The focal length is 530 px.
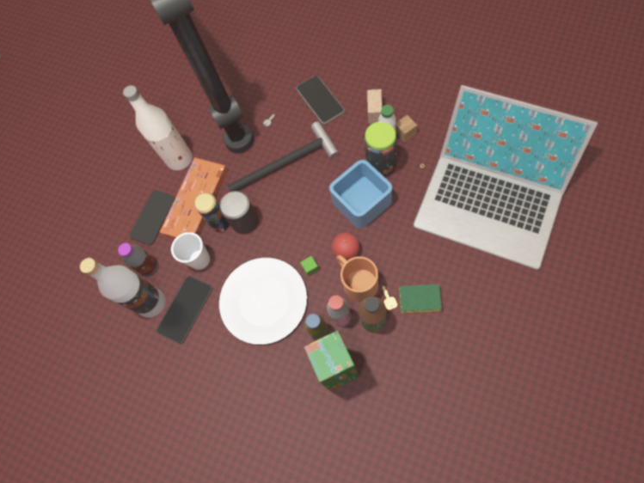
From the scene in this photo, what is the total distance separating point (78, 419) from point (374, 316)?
74.3 centimetres

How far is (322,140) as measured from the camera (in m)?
1.416

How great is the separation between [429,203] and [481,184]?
0.140 metres

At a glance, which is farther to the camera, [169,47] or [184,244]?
[169,47]

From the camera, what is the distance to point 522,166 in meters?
1.298

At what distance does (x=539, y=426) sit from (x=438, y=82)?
0.920 m

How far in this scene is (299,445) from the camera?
1.172 m

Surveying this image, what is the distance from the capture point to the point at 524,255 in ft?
4.111

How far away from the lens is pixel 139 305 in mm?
1229

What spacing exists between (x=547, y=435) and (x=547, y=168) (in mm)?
618

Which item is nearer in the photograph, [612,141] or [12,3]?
[612,141]

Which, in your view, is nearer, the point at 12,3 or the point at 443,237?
the point at 443,237

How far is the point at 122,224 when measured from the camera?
142.3cm

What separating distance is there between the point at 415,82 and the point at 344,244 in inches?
21.46

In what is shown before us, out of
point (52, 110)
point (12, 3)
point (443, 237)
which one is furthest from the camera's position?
point (12, 3)

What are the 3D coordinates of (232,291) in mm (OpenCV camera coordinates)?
(-221, 124, 1307)

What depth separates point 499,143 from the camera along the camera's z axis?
129.0 cm

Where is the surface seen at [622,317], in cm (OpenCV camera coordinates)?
(68.3, 17.3, 118.8)

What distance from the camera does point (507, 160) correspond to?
1.305 metres

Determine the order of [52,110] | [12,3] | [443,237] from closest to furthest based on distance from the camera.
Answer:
[443,237], [52,110], [12,3]

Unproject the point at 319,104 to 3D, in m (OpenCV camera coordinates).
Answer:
(-0.007, -0.384, 1.478)

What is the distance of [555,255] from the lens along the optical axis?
4.123 ft

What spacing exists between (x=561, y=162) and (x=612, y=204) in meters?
0.174
